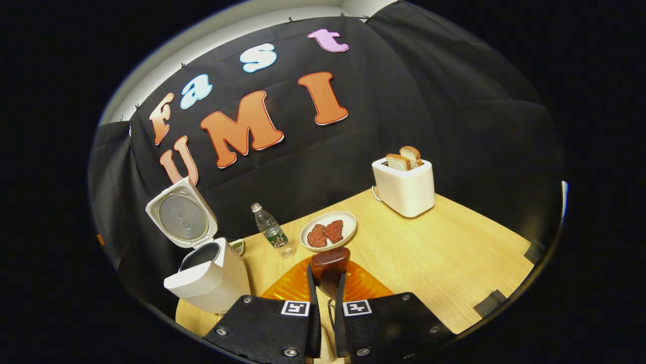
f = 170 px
> Find the depth of the point at x=216, y=252. (Unit: inches) Leave out the unit.
14.5
> How far is the point at x=359, y=179 from the point at x=277, y=214 (inches)? Leave out the unit.
18.1
> how far between the point at x=313, y=155 and the point at x=314, y=230
(Unit: inches) Leave out the unit.
14.6
> What's the z-distance of the point at x=277, y=214 from the camera (inches)? Leave out the unit.
31.0
> Is the point at x=359, y=179 more in the foreground than the point at x=314, y=230?
no
> What's the camera depth reading for the point at x=313, y=155 (inches)? Leave out the unit.
28.4
